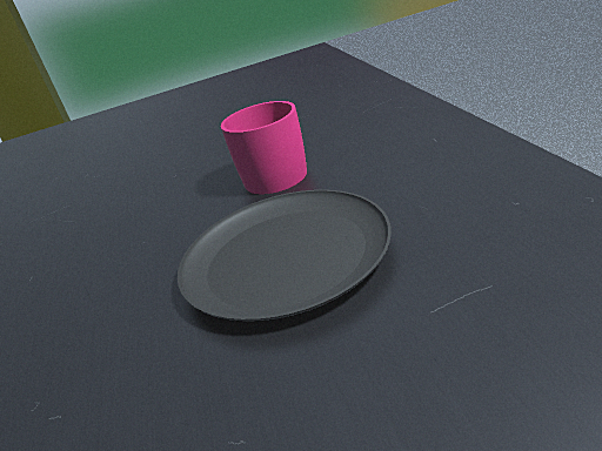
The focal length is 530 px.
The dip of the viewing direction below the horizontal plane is 30°.
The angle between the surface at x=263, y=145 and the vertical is 1°.
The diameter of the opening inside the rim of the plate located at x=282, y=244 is 13 centimeters.
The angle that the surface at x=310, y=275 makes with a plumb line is 90°.
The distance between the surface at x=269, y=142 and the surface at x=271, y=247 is 9 centimeters.
